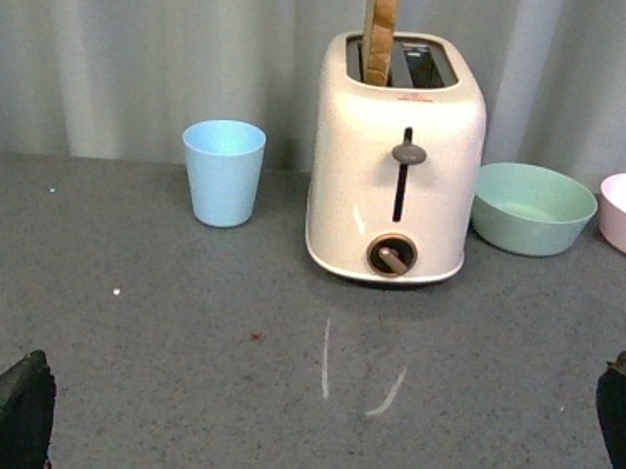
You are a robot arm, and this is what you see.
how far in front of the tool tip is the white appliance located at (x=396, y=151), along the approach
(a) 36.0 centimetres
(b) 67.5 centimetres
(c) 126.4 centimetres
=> (a) 36.0 centimetres
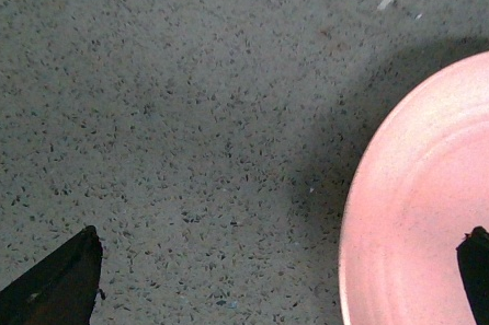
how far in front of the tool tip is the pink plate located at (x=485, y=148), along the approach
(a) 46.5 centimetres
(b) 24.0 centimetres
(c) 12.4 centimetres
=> (c) 12.4 centimetres
